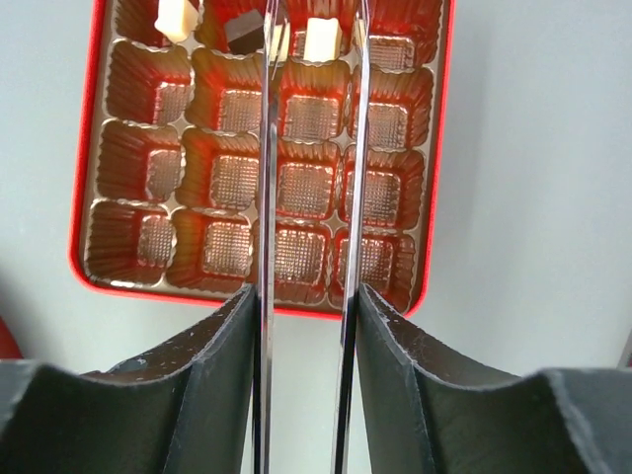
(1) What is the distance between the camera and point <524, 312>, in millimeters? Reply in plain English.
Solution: The distance between the lens and point <524, 312> is 242mm.
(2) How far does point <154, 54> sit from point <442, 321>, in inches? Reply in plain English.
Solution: Straight-line distance, point <442, 321> to point <154, 54>: 9.1in.
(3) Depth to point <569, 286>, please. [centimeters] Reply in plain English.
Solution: In this image, the depth of point <569, 286> is roughly 24.0cm.
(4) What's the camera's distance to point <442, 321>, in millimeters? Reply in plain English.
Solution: The z-distance from the camera to point <442, 321> is 244mm.
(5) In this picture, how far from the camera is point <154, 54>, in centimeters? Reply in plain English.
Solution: From the viewpoint of this photo, point <154, 54> is 21.4cm away.
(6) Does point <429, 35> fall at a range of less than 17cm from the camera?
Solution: No.
